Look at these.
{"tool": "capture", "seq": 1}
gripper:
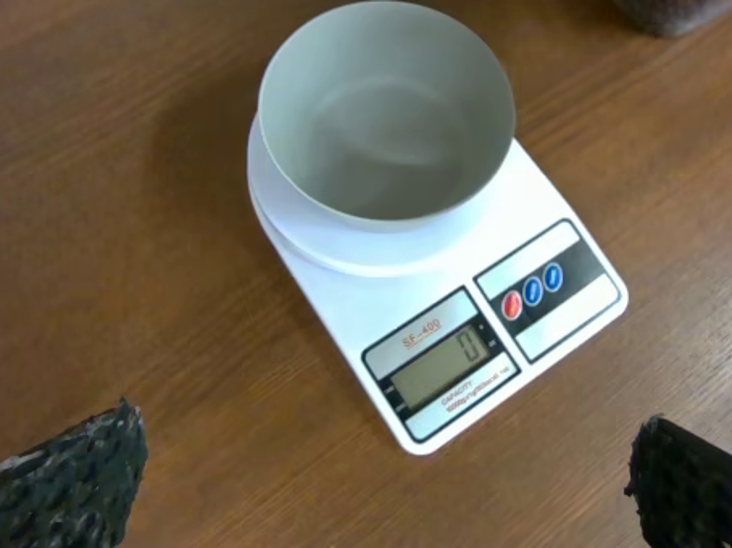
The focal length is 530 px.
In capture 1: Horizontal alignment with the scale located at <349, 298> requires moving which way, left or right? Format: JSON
{"result": "left"}

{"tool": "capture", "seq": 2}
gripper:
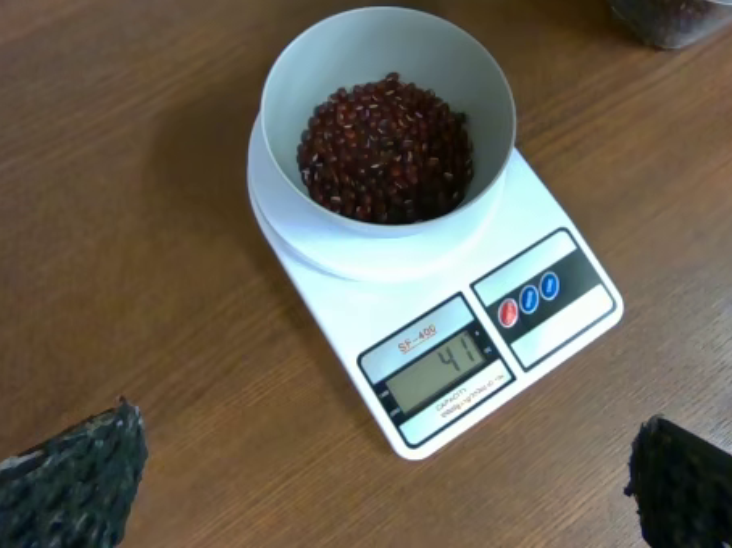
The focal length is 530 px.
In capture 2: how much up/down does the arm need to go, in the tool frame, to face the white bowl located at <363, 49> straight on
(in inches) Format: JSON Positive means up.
{"up_in": 2.0}

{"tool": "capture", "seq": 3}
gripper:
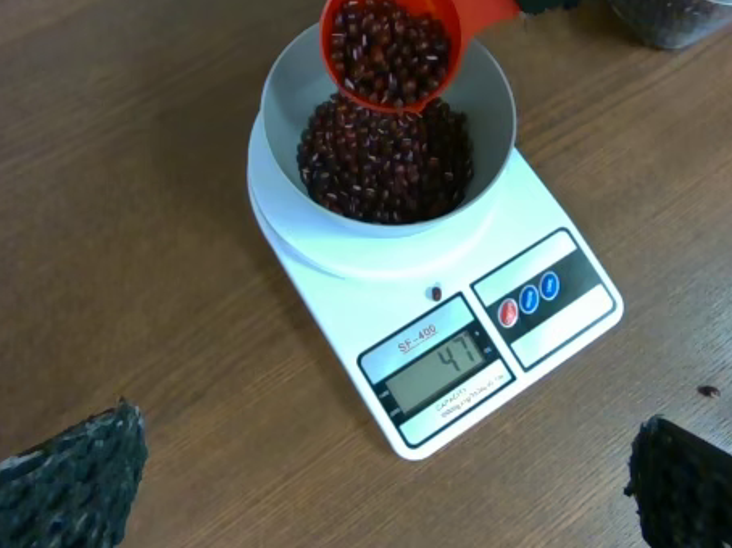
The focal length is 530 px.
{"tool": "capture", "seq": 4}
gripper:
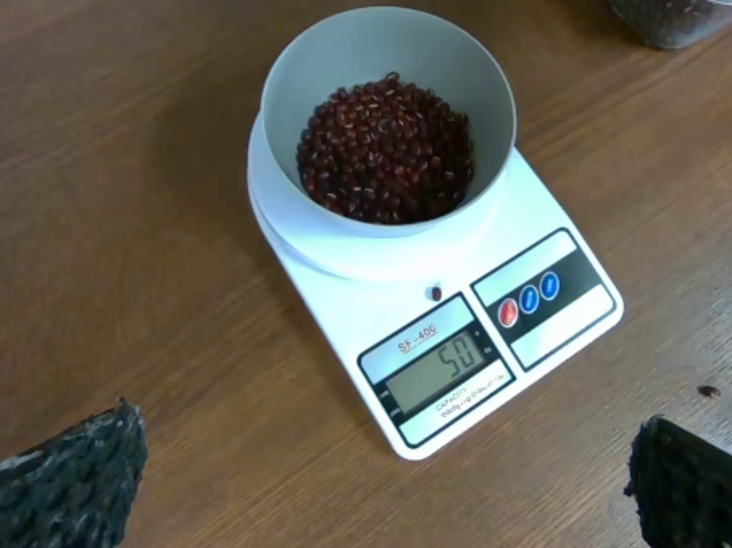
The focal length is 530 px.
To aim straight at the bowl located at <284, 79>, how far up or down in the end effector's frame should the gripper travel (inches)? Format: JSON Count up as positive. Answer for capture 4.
{"up_in": 1.5}

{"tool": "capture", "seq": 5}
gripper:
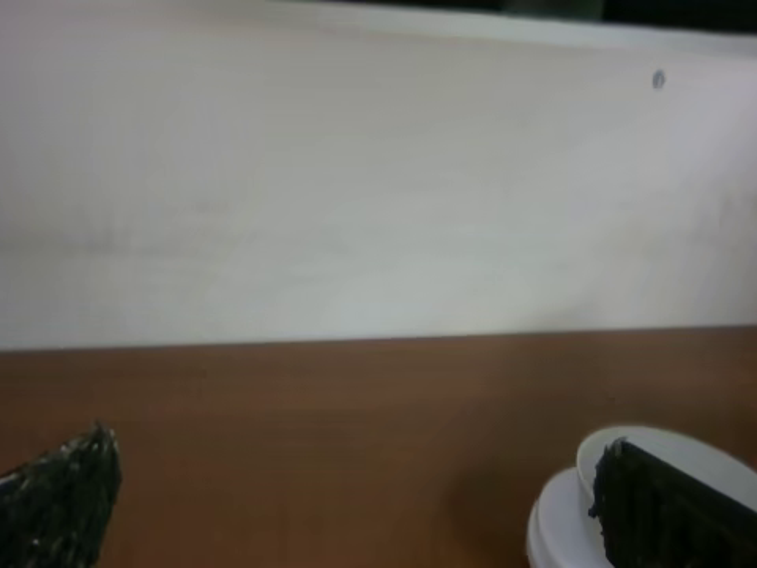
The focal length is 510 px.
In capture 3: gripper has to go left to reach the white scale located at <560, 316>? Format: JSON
{"result": false}

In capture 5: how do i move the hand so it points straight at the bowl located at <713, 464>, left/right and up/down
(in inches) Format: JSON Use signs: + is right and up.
{"right_in": 9.2, "up_in": -7.4}

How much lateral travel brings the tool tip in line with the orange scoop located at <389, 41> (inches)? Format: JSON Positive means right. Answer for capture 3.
{"right_in": -0.1}

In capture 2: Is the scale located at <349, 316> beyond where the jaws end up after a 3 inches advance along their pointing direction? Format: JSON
{"result": true}

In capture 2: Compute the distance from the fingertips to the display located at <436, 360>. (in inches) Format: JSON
{"result_in": 7.2}

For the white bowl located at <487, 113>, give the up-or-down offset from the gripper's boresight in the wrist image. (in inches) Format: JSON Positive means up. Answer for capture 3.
{"up_in": 0.8}

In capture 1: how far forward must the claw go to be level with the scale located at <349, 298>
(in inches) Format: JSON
{"result_in": 6.7}

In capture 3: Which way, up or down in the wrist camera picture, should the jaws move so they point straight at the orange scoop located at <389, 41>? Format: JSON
{"result": "up"}

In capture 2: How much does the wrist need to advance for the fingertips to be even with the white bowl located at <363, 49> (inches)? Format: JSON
{"result_in": 9.0}

